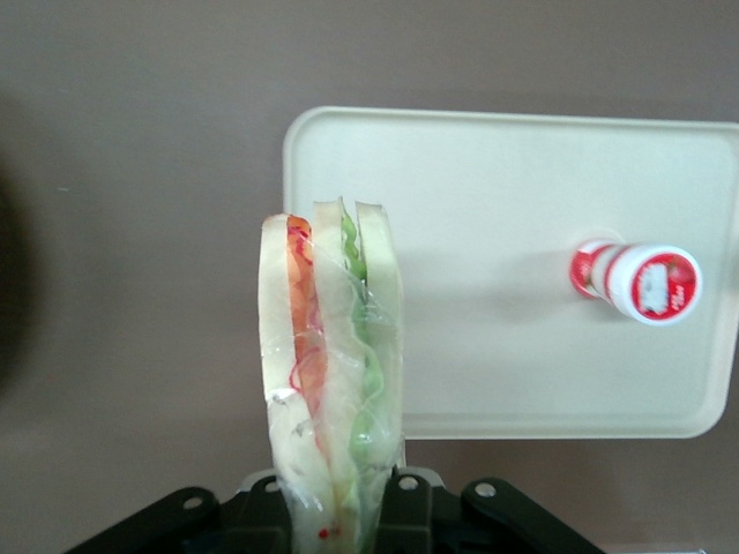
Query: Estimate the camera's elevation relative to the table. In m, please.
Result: 0.357 meters
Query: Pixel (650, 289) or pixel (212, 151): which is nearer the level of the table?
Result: Pixel (212, 151)
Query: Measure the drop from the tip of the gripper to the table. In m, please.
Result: 0.204 meters
